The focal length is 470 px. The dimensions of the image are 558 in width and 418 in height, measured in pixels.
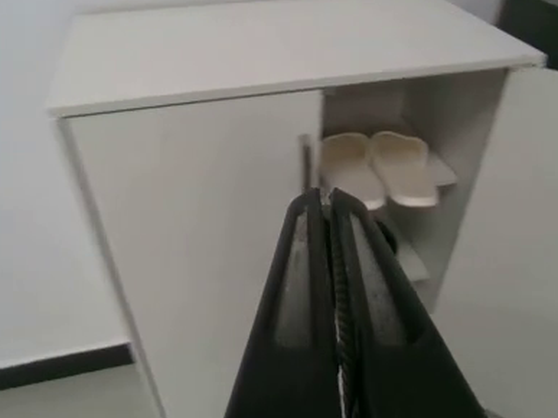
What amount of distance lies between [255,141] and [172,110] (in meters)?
0.081

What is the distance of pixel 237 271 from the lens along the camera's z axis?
53.5 centimetres

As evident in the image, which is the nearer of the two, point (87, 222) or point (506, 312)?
point (87, 222)

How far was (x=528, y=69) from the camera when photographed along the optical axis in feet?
1.535

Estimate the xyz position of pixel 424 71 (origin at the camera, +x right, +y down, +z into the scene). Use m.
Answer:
(0.133, -0.126, 0.433)

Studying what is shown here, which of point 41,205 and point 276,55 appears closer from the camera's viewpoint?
point 276,55

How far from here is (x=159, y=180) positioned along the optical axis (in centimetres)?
43.4

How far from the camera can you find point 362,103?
0.738m

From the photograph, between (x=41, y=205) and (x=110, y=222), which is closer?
(x=110, y=222)

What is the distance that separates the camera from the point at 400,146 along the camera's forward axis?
24.80 inches

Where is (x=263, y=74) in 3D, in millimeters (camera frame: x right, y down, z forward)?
(-14, -116, 412)

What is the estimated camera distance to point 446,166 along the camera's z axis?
2.117 ft

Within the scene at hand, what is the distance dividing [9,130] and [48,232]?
7.04 inches

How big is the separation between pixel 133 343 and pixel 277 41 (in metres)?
0.375

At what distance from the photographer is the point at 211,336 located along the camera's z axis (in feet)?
1.958

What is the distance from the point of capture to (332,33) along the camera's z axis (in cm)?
50.1

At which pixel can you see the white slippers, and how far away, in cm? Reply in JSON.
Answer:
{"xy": [388, 169], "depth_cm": 61.7}

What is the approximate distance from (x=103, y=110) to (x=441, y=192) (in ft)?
1.547
